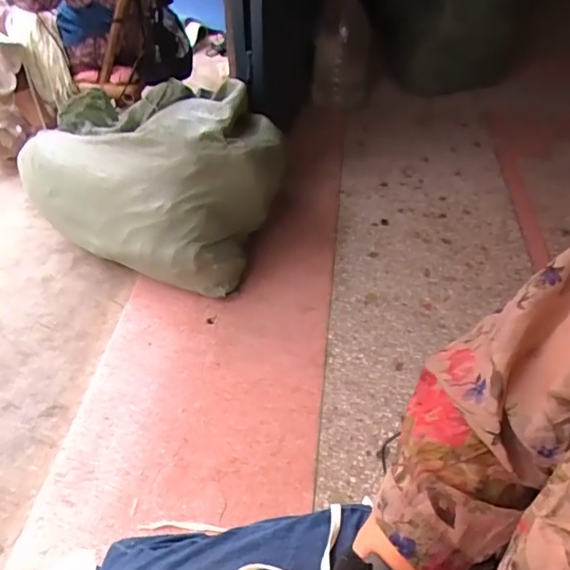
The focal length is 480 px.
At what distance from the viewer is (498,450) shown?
0.291 m

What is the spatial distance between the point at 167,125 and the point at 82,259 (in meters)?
0.523

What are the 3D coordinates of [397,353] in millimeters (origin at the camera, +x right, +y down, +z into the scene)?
(265, 162, 1127)

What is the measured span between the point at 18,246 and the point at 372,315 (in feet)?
3.407

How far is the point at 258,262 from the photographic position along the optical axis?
1276 mm

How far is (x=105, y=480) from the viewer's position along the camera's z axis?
91.0cm

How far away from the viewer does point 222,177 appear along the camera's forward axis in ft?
3.685

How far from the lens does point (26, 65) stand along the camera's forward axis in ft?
5.037

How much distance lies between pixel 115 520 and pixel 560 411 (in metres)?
0.827

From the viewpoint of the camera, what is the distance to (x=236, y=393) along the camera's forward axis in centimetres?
104.8

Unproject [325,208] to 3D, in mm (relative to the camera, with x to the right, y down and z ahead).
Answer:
(123, -232, 1464)

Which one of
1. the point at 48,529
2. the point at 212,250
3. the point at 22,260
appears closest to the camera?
the point at 48,529

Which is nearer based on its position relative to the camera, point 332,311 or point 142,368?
point 142,368

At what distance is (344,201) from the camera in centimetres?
153.2

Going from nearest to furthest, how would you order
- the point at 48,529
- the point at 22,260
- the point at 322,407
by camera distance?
the point at 48,529, the point at 322,407, the point at 22,260

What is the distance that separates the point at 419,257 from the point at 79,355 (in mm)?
938

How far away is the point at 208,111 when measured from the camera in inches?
45.15

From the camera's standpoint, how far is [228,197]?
46.05 inches

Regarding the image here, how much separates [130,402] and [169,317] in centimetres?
24.1

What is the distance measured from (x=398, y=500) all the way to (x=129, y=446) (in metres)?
0.774

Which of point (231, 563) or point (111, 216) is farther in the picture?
point (111, 216)

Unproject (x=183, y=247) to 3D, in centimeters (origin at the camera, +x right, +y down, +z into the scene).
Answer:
(-23.0, -8.6, 108.6)

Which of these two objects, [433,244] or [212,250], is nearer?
[212,250]
